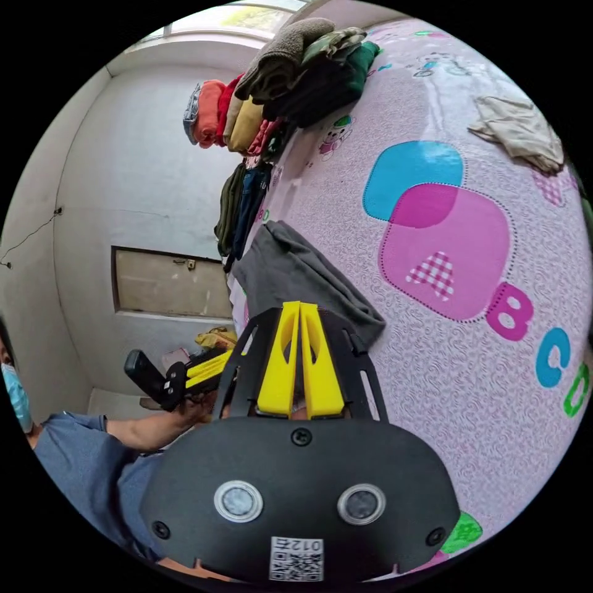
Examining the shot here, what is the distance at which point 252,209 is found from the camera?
0.69m

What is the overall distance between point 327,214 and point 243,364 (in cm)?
30.5

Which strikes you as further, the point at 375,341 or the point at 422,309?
the point at 375,341

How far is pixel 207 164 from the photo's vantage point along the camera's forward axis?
1405 millimetres

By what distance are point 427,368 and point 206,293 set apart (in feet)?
8.31

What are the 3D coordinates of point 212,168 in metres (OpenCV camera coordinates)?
(-0.958, -1.482, 1.458)

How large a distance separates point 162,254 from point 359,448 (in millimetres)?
2451

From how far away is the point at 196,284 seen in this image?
2.10m

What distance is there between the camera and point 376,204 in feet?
0.69

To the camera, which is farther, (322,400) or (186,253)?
(186,253)

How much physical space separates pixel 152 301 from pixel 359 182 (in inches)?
107.00

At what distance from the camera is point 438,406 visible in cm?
11.8

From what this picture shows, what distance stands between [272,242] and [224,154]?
6.598 ft

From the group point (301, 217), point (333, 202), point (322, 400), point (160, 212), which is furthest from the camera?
point (160, 212)

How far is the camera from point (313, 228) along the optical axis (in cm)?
32.9

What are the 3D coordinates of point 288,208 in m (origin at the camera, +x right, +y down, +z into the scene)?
(-0.027, -0.252, 0.433)

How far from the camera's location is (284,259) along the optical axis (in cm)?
32.6

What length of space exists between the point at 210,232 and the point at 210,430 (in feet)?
7.28

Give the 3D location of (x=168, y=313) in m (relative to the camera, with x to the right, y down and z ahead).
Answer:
(-1.862, 0.172, 2.085)

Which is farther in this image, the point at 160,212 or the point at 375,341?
the point at 160,212

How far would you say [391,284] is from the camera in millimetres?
187

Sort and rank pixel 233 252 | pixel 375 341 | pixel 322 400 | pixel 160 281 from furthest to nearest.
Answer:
pixel 160 281
pixel 233 252
pixel 375 341
pixel 322 400

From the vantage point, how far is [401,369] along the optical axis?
0.16 metres
